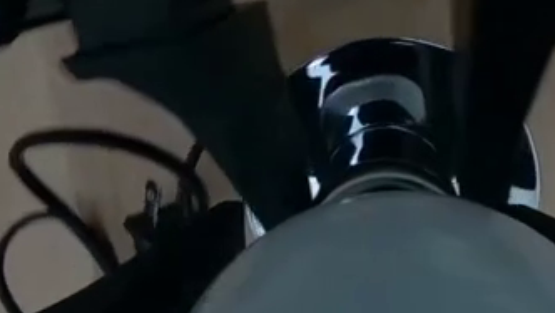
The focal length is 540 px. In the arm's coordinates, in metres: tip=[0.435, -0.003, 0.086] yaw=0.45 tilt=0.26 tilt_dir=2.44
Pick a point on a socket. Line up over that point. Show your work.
Socket: pixel (383, 123)
Where the gripper would land: (370, 216)
Gap right in the image ~ 0.003 m
Gap up in the image ~ 0.012 m
Image right, in the arm's axes = (cos(yaw), sin(yaw)) = (cos(0.45), sin(0.45)) = (0.900, 0.435)
Image up, in the arm's axes = (-sin(yaw), cos(yaw)) = (-0.435, 0.900)
Move = gap right * image right + gap up * image up = 0.003 * (0.900, 0.435) + 0.012 * (-0.435, 0.900) = (-0.003, 0.012) m
Target = tip + move = (0.435, -0.003) + (-0.003, 0.012) = (0.432, 0.009) m
Distance to move = sqrt((-0.003)**2 + 0.012**2) = 0.012 m
Lined up before moving (within 0.02 m)? 0.012 < 0.02, so yes
